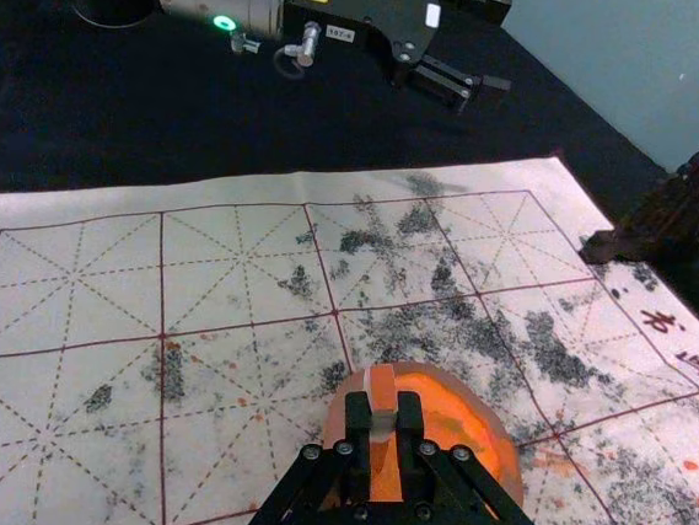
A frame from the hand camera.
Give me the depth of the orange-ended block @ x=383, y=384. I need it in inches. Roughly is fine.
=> 6
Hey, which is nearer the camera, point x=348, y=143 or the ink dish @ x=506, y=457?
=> ink dish @ x=506, y=457
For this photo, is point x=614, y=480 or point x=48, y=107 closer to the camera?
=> point x=614, y=480
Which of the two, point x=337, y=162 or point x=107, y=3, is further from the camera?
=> point x=337, y=162
